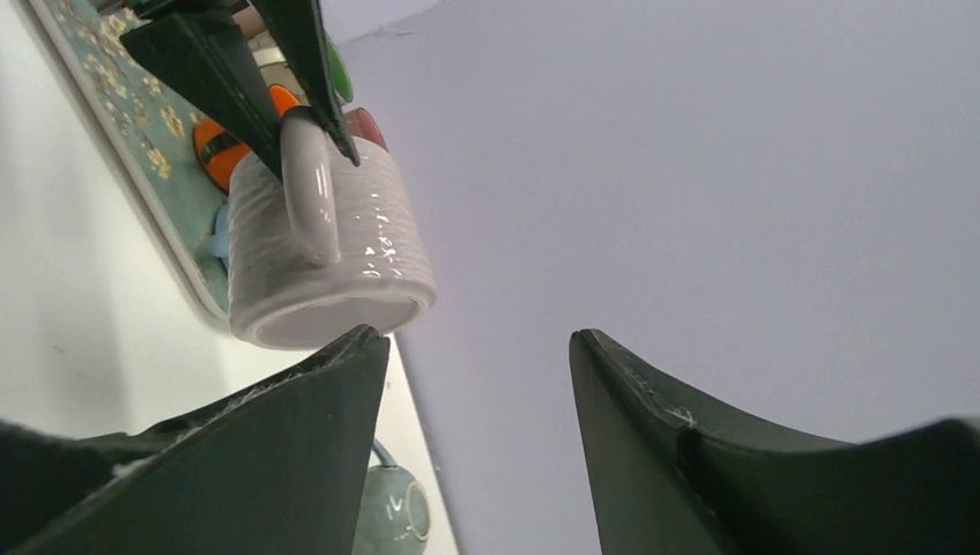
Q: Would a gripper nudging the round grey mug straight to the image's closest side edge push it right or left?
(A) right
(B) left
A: B
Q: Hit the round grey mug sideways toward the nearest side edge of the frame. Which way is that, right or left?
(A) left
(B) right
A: A
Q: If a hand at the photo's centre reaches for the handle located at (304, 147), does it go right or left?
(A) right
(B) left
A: B
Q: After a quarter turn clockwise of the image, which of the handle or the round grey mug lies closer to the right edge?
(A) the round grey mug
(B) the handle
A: B
